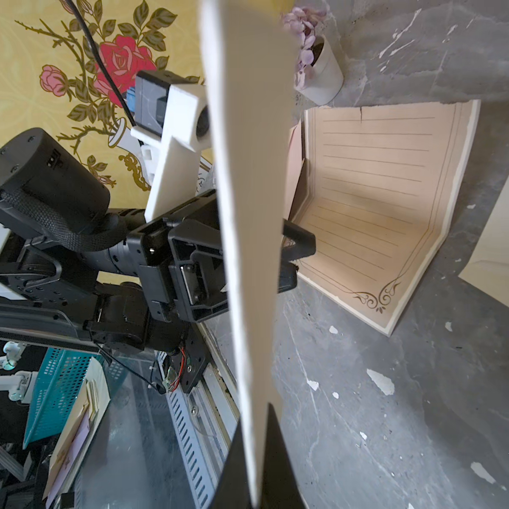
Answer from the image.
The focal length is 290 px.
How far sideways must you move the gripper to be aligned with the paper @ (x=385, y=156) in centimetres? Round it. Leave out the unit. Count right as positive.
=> +13
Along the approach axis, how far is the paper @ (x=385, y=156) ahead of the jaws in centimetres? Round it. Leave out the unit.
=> 23
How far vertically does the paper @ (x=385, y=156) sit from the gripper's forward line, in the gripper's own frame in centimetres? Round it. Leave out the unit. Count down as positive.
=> -4
